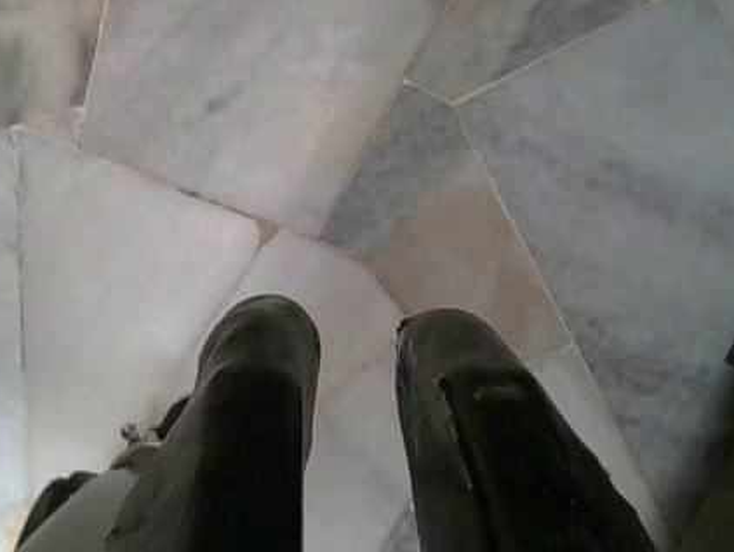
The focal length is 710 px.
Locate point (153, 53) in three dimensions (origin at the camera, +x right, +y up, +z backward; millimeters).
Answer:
(-192, 199, -611)

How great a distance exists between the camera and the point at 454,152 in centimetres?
65.9

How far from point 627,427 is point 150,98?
54.3 cm

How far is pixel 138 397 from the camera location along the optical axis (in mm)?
609

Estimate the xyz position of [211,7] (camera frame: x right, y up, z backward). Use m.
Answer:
(-0.142, 0.241, -0.622)

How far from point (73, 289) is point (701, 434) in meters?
0.61

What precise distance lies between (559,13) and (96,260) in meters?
0.49

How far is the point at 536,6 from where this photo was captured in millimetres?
678

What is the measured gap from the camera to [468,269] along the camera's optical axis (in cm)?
66.1

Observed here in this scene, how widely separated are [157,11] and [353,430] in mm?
421

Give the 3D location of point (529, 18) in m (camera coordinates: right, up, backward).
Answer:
(0.151, 0.242, -0.676)

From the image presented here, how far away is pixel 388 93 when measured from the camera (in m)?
0.65

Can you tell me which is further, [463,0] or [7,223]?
[463,0]

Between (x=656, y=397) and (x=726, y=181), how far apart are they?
220 mm

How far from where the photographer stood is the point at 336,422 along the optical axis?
2.116 ft

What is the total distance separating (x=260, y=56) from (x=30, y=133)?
8.45 inches

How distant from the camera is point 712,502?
1.985ft

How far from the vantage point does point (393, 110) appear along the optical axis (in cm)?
64.9

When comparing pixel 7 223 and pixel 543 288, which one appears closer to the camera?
pixel 7 223

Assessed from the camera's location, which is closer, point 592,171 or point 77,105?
point 77,105

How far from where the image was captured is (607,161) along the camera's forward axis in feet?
2.25
